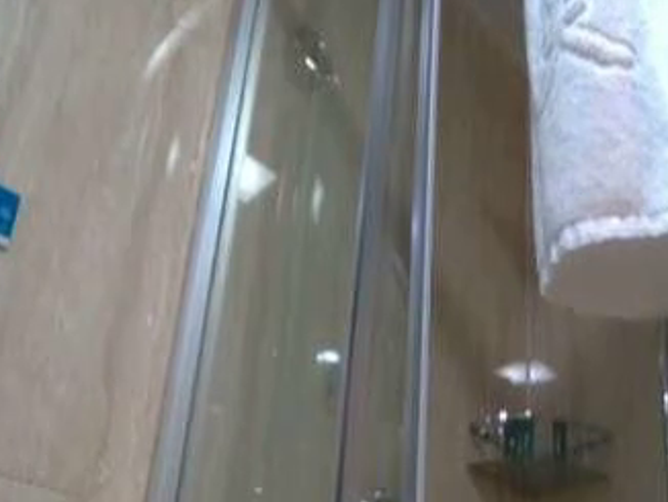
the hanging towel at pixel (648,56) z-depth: 535 millimeters.
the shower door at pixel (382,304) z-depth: 688 millimeters.
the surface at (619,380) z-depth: 1333 millimeters.
